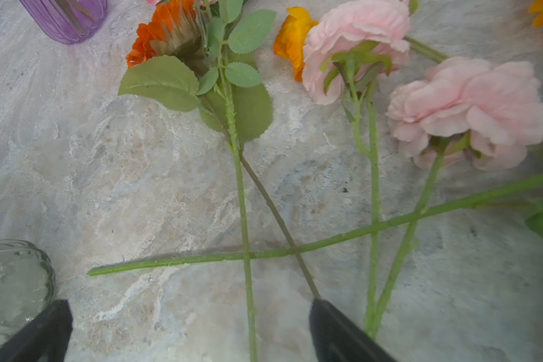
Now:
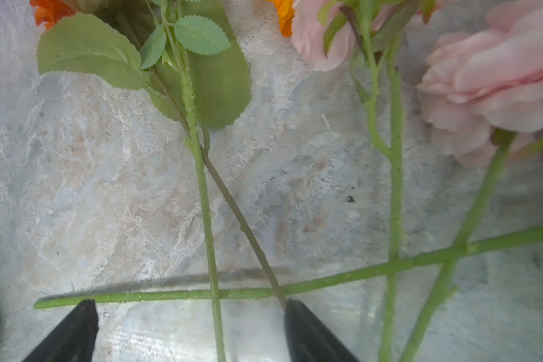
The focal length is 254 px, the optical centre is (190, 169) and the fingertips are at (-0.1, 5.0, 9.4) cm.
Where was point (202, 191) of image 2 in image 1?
[235, 183]
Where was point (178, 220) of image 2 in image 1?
[214, 205]
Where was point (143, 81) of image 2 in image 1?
[197, 103]
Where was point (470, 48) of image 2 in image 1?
[411, 89]
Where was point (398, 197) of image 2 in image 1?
[376, 183]
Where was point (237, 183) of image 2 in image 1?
[261, 178]
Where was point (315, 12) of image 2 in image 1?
[318, 65]
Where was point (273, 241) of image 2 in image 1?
[289, 220]
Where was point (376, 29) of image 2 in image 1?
[358, 79]
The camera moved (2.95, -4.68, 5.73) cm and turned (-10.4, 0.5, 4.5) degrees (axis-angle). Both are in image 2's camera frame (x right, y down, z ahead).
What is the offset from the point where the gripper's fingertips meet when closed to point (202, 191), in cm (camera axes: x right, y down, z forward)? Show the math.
In image 1: (235, 183)
Lens distortion: small
Corrected for the turn = (235, 183) rotated by (10.4, -0.5, -4.5) degrees = (232, 133)
Disparity in y = 133 - 191 = -58 px
Pixels from centre = 133 - 169 = -36 px
Depth = (focal length * move down - pixels from centre * move ahead) / disparity = (254 * (-4.68) - (-36) * 5.73) / (-58) = (-1188.72 - (-206.28)) / (-58) = -982.44 / (-58) = 16.9 cm
Right of the camera = (x - centre x) * depth / focal length = (202 - 190) * 16.9 / 254 = 0.8 cm
Down from the camera = (y - centre y) * depth / focal length = (191 - 169) * 16.9 / 254 = 1.5 cm
Offset = (right, down, depth) - fingertips = (0.8, 1.5, 16.9) - (-0.1, 5.0, 9.4) = (0.9, -3.5, 7.5) cm
Between the fingers? no
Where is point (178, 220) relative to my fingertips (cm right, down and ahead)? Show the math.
In image 1: (214, 205)
Lens distortion: small
Corrected for the turn = (214, 205) rotated by (10.4, -0.5, -4.5) degrees = (212, 157)
Disparity in y = 157 - 220 = -63 px
Pixels from centre = 157 - 169 = -12 px
Depth = (focal length * move down - pixels from centre * move ahead) / disparity = (254 * (-4.68) - (-12) * 5.73) / (-63) = (-1188.72 - (-68.76)) / (-63) = -1119.96 / (-63) = 17.8 cm
Right of the camera ~ -0.9 cm
Down from the camera ~ 3.3 cm
Offset = (right, down, depth) - fingertips = (-0.9, 3.3, 17.8) - (-0.1, 5.0, 9.4) = (-0.8, -1.7, 8.4) cm
Between the fingers? no
